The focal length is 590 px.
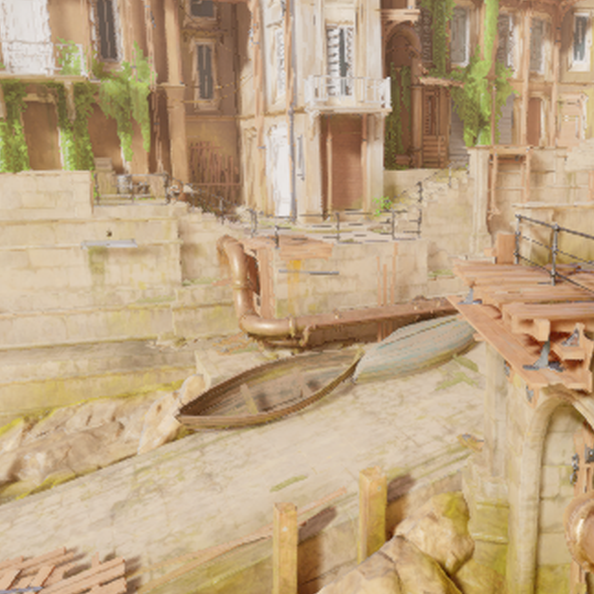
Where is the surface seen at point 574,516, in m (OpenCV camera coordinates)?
(2.77, 2.16, 5.53)

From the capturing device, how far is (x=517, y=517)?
400 inches

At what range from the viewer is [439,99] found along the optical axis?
27.6 metres

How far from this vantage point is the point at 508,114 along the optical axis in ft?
97.3

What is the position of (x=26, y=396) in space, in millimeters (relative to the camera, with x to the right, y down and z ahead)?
(-8000, 2998, 19134)

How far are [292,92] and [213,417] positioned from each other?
13.8m

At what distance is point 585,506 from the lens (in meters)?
5.53

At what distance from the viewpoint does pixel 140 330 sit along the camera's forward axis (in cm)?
2104

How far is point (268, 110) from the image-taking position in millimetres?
25820

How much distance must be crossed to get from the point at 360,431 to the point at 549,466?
5.78 metres

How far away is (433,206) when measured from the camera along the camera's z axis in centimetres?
2291

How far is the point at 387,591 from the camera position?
1053 cm

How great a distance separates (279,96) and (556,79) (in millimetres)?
15677

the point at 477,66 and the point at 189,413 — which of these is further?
the point at 477,66

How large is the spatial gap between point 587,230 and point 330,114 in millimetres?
14364

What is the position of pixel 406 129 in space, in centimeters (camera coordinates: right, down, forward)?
(526, -789, 2686)

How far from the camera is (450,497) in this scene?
39.4 ft

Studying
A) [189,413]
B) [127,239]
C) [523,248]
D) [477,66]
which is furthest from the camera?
[477,66]

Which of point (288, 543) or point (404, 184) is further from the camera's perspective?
point (404, 184)

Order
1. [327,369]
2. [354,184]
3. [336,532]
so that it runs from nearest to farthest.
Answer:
[336,532] → [327,369] → [354,184]

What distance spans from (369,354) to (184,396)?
18.3 feet

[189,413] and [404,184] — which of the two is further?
[404,184]

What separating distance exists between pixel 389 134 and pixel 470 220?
6092 millimetres
